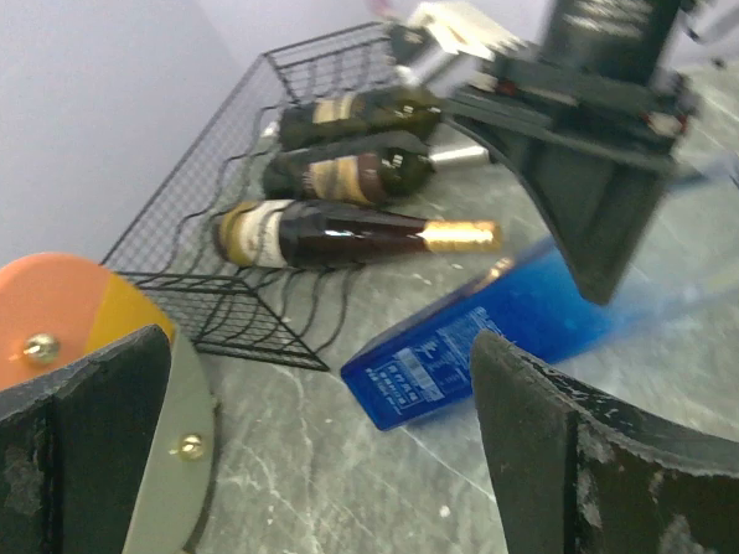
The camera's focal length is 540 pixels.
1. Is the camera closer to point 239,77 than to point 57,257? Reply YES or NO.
NO
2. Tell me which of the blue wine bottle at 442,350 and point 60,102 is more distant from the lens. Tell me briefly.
point 60,102
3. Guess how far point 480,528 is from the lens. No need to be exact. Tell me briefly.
Estimated at 36 centimetres.
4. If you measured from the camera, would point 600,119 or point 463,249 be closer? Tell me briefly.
Point 600,119 is nearer the lens.
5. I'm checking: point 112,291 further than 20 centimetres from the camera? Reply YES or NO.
YES
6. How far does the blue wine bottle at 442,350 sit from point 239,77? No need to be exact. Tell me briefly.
roughly 67 centimetres
